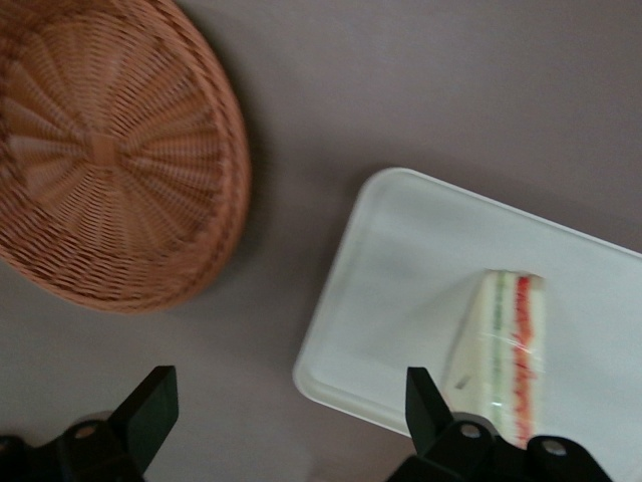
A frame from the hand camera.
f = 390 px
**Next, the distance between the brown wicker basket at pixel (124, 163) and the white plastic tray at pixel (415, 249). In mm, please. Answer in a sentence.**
My estimate is 278 millimeters.

